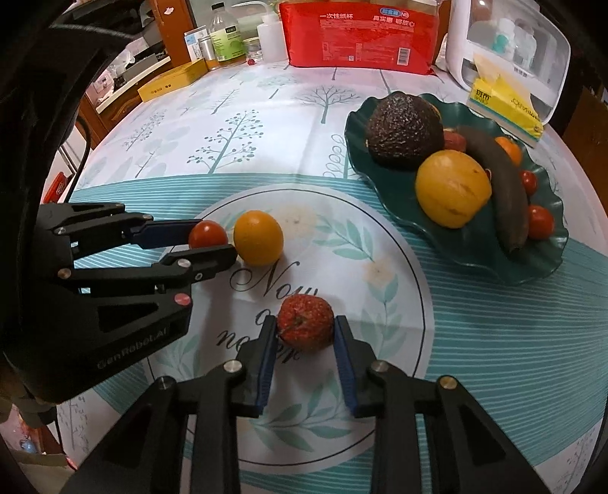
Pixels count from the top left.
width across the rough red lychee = 27 mm.
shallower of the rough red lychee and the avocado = The rough red lychee.
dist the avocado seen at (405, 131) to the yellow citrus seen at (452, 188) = 56 mm.
